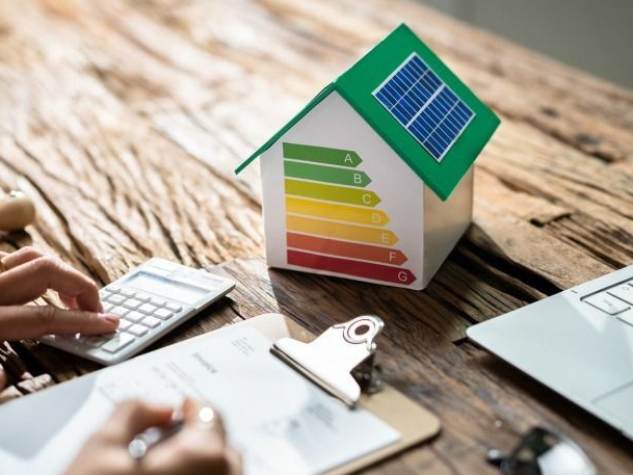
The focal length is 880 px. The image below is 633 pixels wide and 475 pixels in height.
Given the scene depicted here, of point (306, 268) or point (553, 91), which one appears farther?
point (553, 91)

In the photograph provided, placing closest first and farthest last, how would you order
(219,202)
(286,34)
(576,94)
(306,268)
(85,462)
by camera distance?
(85,462) < (306,268) < (219,202) < (576,94) < (286,34)

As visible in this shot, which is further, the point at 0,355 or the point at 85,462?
the point at 0,355

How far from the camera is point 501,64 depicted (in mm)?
1682

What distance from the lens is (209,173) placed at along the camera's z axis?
1.25 meters

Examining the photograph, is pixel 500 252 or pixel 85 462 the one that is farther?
pixel 500 252

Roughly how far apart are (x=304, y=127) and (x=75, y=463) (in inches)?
16.3

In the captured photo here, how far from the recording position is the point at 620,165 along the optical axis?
1.25 metres

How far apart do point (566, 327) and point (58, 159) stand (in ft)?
2.64

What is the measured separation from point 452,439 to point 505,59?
3.86 feet

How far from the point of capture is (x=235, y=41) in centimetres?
183

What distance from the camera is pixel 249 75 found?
1641mm

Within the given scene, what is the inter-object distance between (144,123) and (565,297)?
806 millimetres

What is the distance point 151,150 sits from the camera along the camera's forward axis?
1320 mm

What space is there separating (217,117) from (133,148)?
0.17 metres

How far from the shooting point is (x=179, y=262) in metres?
1.00

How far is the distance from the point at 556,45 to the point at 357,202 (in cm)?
170

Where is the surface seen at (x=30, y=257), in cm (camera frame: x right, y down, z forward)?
(-28, 2, 86)

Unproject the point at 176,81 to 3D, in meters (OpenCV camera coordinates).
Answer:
(-0.26, -0.29, 1.61)

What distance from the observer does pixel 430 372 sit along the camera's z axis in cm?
77

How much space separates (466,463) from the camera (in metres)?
0.65

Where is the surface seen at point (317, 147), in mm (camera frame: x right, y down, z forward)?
(1, -91, 882)

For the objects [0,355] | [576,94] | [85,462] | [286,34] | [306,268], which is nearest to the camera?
[85,462]
